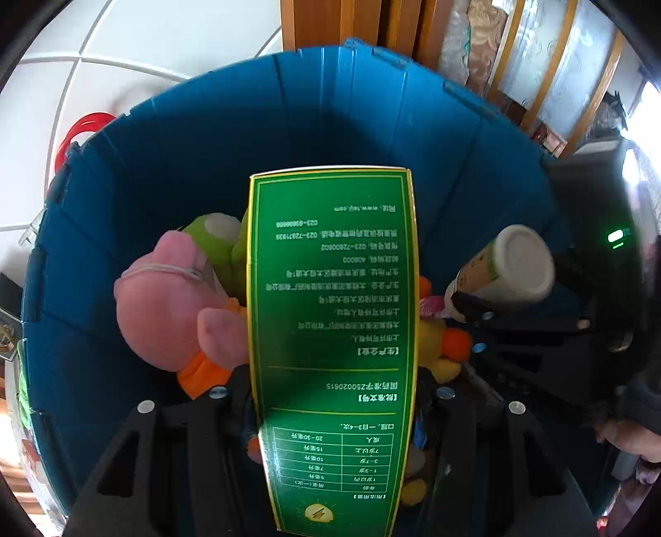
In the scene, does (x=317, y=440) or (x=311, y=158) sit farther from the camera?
(x=311, y=158)

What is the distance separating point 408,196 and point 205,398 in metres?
0.10

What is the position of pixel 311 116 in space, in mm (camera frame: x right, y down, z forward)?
(-25, -237, 323)

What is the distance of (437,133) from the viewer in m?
0.22

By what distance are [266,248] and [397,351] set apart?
2.14 inches

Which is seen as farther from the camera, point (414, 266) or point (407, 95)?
point (407, 95)

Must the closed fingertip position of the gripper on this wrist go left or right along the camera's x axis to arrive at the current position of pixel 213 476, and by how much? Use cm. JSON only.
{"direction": "left", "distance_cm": 2.8}

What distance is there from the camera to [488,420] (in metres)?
0.06

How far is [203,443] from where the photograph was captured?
0.05m

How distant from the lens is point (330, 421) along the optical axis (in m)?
0.08

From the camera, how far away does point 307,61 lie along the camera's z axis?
0.796 feet

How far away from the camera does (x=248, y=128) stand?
296 mm

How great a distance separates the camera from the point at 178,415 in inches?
2.51

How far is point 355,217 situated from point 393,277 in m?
0.02

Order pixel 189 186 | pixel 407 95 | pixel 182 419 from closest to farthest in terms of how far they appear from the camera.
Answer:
pixel 182 419 → pixel 407 95 → pixel 189 186

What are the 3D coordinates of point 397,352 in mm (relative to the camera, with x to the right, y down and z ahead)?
(22, 24, 75)

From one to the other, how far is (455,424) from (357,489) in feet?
0.16

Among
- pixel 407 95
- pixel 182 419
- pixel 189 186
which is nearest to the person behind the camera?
pixel 182 419

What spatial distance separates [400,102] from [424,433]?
0.30 metres

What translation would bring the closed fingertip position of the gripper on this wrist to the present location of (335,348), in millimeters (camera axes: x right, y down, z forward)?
(3, -12, -52)

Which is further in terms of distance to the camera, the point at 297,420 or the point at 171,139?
the point at 171,139

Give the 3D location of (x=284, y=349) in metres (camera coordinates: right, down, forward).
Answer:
(-0.014, 0.024, 0.080)

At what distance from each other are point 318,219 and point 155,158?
0.32 metres

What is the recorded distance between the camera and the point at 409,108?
0.735ft

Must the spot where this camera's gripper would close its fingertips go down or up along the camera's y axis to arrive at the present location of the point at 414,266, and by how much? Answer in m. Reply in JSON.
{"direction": "up", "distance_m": 0.038}

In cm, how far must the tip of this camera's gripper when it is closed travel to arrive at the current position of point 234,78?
31.5

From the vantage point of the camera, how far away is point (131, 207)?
27.9 cm
